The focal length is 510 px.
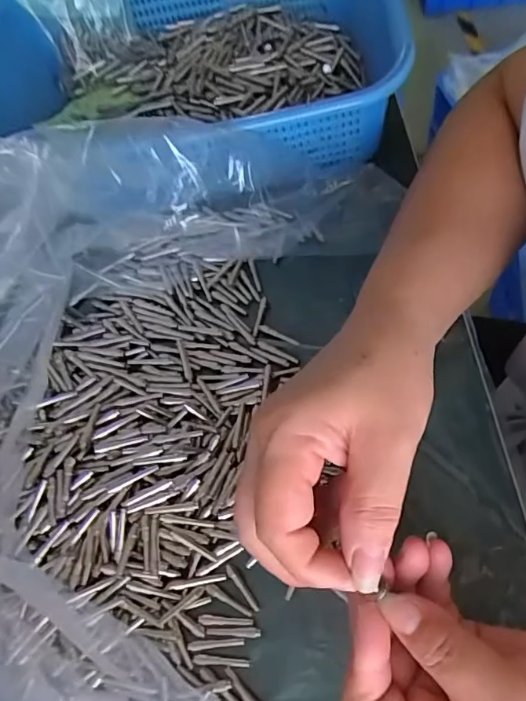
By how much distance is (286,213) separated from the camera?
0.390m

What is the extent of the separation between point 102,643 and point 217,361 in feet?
0.571

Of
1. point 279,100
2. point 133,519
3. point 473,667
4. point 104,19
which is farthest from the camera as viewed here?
point 104,19

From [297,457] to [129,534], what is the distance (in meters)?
0.131

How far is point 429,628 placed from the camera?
0.183 metres

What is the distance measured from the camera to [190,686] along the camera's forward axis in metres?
0.245

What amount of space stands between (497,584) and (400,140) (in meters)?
0.341

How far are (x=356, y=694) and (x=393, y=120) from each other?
38.3cm

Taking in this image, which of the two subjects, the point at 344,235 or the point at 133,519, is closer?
the point at 133,519

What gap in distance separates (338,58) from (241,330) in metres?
0.238

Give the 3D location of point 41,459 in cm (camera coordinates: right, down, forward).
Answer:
(-12.4, 6.4, 30.2)

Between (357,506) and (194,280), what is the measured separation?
228 millimetres

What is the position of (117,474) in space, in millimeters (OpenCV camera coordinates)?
(-81, 72, 293)

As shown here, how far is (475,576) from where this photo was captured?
24.8 centimetres

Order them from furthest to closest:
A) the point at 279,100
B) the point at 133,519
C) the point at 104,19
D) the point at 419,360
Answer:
the point at 104,19, the point at 279,100, the point at 133,519, the point at 419,360

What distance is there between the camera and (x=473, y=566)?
250 mm

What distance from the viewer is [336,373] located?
20.4 centimetres

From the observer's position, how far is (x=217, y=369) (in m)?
0.336

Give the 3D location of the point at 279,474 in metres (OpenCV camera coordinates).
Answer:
(0.007, 0.048, 0.192)

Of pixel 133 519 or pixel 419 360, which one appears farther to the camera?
pixel 133 519

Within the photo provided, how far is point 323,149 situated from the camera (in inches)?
14.56

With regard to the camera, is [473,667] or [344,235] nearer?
[473,667]

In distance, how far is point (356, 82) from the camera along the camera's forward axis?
1.436 ft
